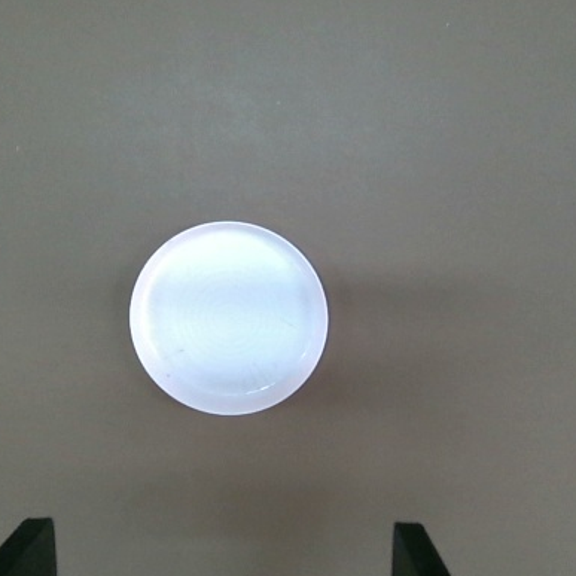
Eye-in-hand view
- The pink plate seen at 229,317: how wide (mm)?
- 183 mm, roughly.
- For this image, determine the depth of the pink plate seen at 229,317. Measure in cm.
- Estimated at 54.5 cm.
